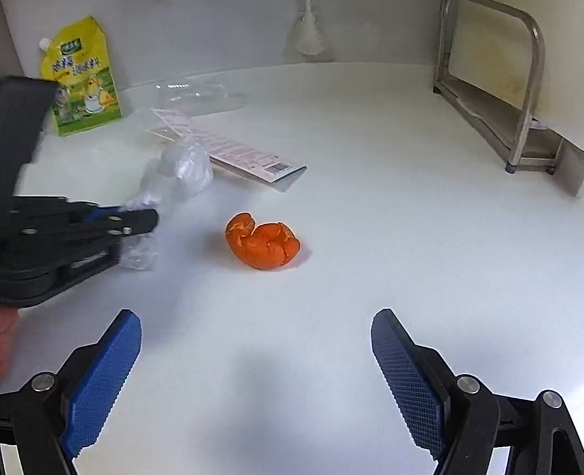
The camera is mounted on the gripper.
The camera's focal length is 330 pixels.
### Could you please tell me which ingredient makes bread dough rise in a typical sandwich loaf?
Yeast.

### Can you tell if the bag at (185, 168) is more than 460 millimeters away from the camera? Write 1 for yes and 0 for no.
0

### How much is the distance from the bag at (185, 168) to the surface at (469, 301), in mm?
~215 millimeters

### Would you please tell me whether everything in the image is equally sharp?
No, the black device at the left edge is blurry, while much of the rest is fairly clear.

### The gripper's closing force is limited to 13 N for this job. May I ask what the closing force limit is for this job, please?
The closing force limit is 13 N.

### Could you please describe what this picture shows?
A gripper with two blue-padded fingers is over a white table with a small orange, lumpy object in the middle, while another black gripper on the left is at a crumpled, translucent plastic item, with a yellow-green pouch, a printed sheet and a metal-framed rack further back.

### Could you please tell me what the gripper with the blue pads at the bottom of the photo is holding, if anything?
It isn't holding anything; its fingers are open and empty.

